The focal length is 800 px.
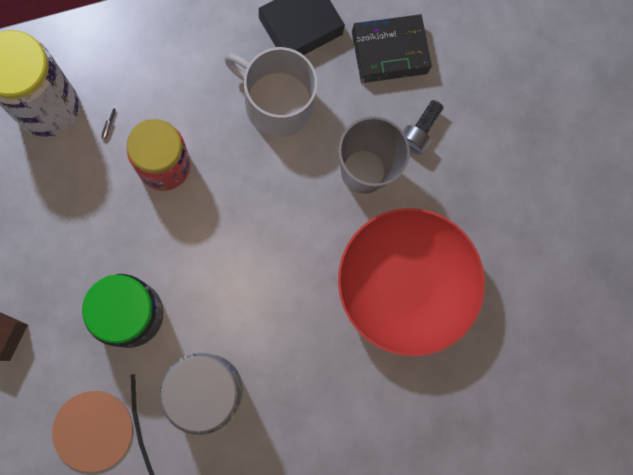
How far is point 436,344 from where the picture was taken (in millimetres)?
950

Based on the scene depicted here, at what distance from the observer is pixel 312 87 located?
3.216 ft

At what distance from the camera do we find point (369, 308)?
0.98m

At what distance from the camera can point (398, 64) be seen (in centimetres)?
100.9

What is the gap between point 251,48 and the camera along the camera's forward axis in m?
1.03

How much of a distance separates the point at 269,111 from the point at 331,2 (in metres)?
0.16

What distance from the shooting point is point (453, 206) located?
1015 millimetres

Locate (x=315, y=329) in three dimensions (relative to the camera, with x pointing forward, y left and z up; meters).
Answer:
(0.979, 0.002, -0.113)

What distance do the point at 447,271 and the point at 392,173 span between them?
14.3cm

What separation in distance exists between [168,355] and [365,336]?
0.24 m

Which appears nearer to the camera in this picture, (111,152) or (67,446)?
(67,446)

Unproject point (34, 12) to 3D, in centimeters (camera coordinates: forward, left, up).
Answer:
(180.5, 64.0, 51.0)

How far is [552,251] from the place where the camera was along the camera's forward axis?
1015 mm

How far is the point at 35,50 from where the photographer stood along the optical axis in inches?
33.57

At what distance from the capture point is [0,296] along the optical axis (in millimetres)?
960

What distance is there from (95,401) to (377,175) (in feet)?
1.45

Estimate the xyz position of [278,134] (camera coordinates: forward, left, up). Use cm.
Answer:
(100.2, 4.8, 13.0)

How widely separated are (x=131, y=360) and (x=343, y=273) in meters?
0.28

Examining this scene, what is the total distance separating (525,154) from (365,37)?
256mm
